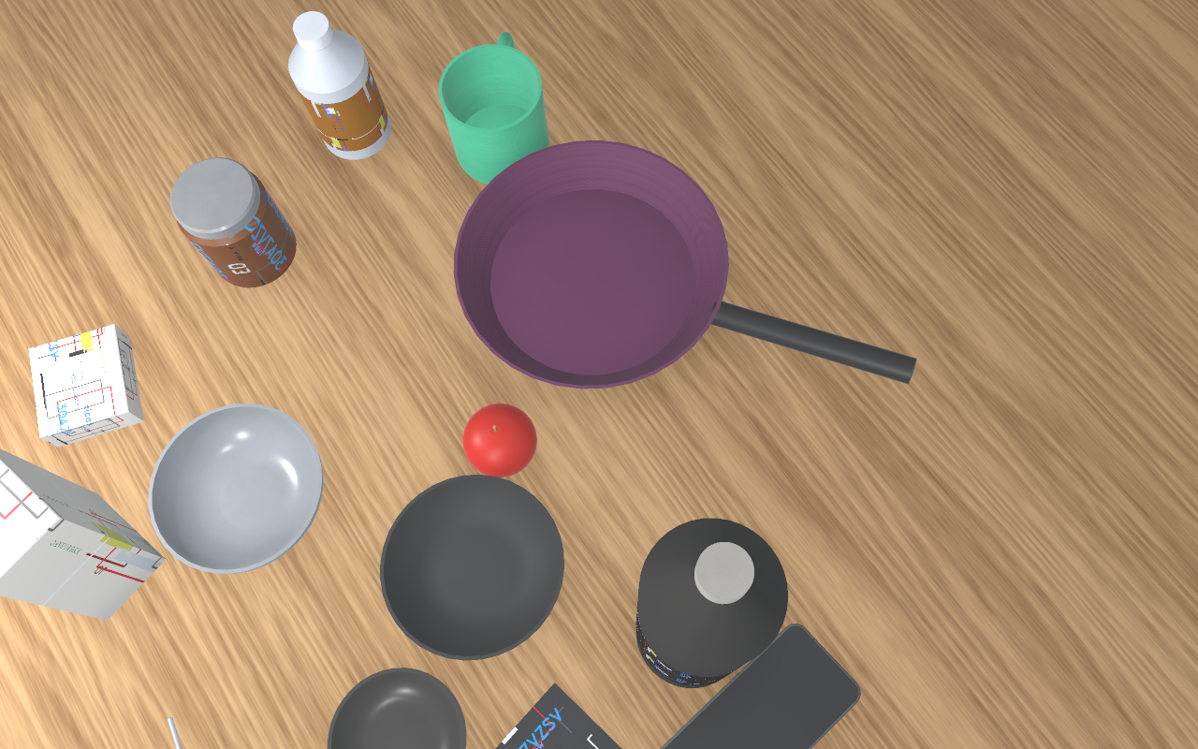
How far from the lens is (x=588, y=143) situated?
3.018 feet

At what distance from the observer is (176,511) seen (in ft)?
2.756

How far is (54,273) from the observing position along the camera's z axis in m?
0.940

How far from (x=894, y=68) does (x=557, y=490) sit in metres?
0.531

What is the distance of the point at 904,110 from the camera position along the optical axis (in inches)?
38.37

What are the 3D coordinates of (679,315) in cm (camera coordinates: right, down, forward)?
(7.2, -5.2, 90.4)

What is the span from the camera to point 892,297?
0.909 meters

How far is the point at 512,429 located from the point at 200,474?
27.5 centimetres

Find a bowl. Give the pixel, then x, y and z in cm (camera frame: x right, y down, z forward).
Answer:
(472, 567), at (-10.4, 15.9, 83.3)

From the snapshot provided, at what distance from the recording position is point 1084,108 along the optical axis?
970 millimetres

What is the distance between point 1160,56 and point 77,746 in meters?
1.150

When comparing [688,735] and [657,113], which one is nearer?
[688,735]

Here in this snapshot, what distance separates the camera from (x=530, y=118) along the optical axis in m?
0.884

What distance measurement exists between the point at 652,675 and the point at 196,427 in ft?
1.409

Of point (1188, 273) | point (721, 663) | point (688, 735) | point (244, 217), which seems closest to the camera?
point (721, 663)

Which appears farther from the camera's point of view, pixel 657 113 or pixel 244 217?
pixel 657 113

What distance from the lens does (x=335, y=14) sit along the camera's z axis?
3.385ft

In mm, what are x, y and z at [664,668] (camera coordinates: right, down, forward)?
(46, 203, 697)
